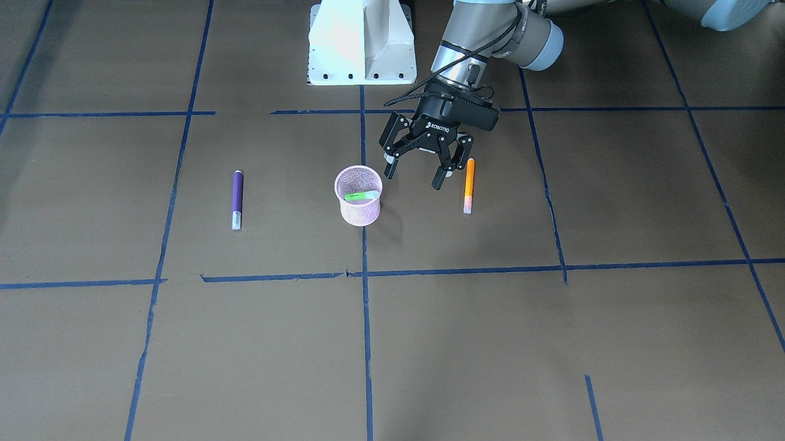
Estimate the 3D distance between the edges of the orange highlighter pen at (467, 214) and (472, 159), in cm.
13.1
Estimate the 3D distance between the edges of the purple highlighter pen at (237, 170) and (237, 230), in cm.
13.4
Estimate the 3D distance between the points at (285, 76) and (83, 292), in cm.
62.5
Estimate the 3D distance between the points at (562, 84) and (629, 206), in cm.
35.2
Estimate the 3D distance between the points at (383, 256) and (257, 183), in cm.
31.8
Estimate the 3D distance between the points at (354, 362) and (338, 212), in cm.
30.2
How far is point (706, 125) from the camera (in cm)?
102.3
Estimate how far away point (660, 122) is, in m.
1.023
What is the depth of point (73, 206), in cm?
86.4
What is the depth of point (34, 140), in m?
0.922
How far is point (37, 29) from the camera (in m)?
1.045
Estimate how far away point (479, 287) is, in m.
0.834
